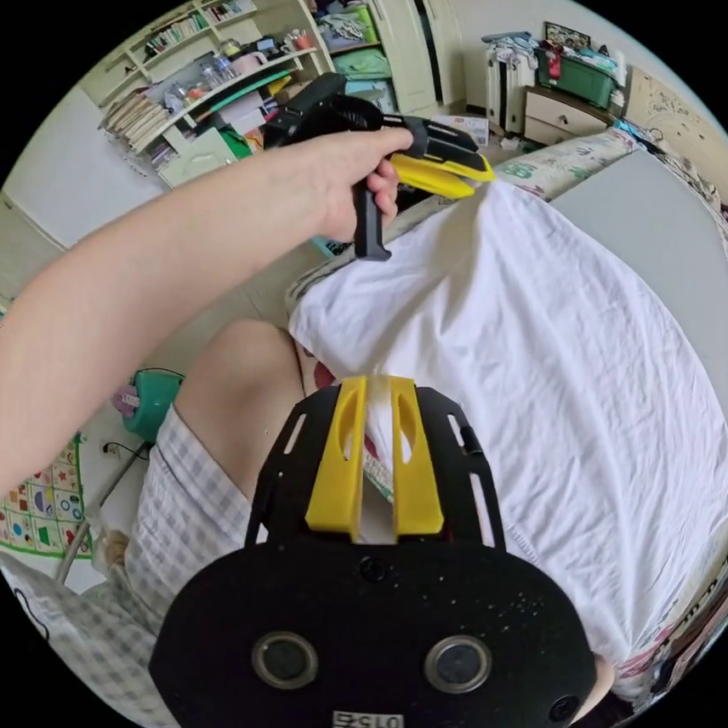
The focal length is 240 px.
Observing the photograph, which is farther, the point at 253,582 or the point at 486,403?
the point at 486,403

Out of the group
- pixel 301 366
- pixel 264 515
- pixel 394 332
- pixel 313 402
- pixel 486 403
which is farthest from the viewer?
pixel 301 366

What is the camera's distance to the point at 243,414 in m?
0.27

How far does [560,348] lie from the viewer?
0.651 ft

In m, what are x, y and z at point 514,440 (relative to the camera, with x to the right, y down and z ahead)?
(0.140, 0.070, 0.189)

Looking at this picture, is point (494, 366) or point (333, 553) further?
point (494, 366)

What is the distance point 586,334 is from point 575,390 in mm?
70

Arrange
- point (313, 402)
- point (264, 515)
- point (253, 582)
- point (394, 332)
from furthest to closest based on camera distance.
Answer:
1. point (394, 332)
2. point (313, 402)
3. point (264, 515)
4. point (253, 582)

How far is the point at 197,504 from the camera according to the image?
20.8 cm

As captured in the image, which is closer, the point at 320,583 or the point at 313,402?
the point at 320,583

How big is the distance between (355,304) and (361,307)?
1.0cm

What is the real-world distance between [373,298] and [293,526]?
28.5 centimetres

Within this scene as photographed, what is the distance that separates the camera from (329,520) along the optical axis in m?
0.06

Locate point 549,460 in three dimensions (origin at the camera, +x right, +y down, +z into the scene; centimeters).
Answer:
(17.4, 8.7, 17.0)

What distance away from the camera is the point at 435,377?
0.23 meters

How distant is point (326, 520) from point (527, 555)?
0.832 feet

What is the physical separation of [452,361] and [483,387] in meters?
0.04

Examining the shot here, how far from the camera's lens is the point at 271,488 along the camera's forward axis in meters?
0.07

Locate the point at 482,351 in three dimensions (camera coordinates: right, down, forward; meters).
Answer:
(0.120, -0.015, 0.226)

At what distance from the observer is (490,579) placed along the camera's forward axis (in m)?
0.04

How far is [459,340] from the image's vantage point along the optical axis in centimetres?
23.4

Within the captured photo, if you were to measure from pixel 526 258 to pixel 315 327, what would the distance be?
11.25 inches

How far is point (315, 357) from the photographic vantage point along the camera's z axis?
31.6 cm
